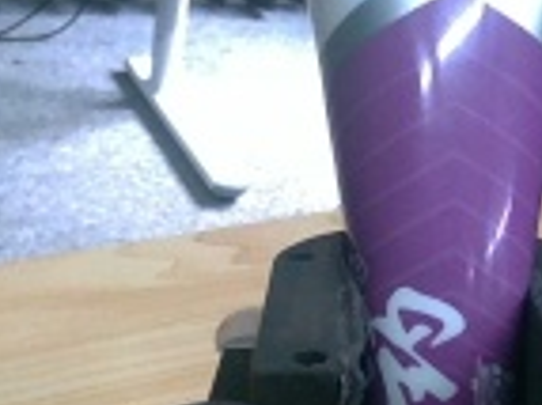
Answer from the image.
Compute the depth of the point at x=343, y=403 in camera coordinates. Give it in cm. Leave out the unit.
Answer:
7.6
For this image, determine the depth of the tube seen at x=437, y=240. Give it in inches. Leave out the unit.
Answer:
3.3
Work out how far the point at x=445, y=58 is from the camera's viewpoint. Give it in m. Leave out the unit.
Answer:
0.080
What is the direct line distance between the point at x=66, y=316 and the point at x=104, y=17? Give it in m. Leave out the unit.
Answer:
1.808
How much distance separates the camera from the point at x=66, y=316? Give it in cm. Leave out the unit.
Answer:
34.6
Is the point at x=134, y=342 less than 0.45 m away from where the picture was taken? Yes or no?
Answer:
Yes.
